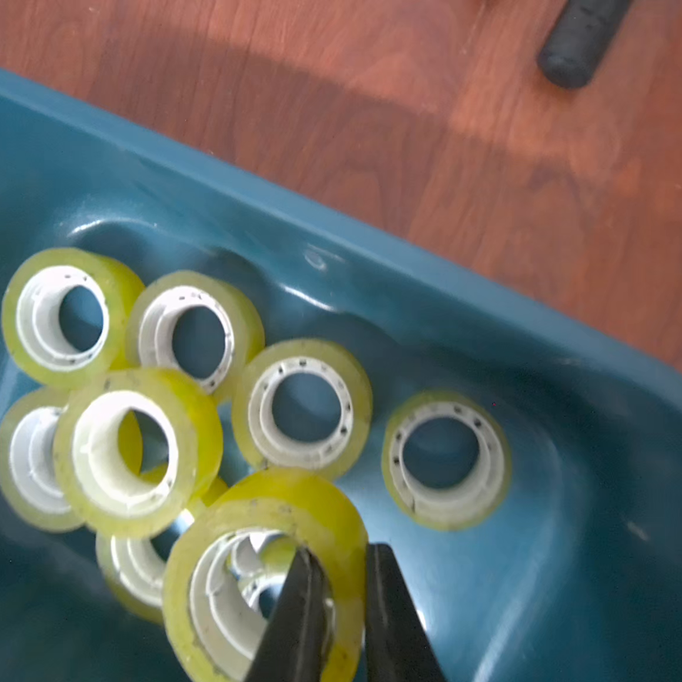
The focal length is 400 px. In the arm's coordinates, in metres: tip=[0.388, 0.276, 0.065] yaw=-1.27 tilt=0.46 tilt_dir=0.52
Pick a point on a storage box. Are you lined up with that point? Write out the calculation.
Storage box: at (624, 488)
Going straight down, the gripper lands at: (353, 575)
Offset right in the picture ≈ 0.078 m
Offset up in the picture ≈ 0.011 m
Picture right, in the arm's axes = (cos(yaw), sin(yaw)) = (cos(-1.27), sin(-1.27)) = (0.296, -0.955)
Picture up, in the arm's axes = (-sin(yaw), cos(yaw)) = (0.955, 0.296)
Move = offset right × picture right + offset up × picture up = 0.078 × (0.296, -0.955) + 0.011 × (0.955, 0.296) = (0.034, -0.071) m
Goal = tip + move = (0.388, 0.276) + (0.034, -0.071) = (0.422, 0.205) m
Length of the move = √(0.034² + (-0.071)²) = 0.079 m
Lined up (within 0.02 m)? 0.079 ≥ 0.02, so no
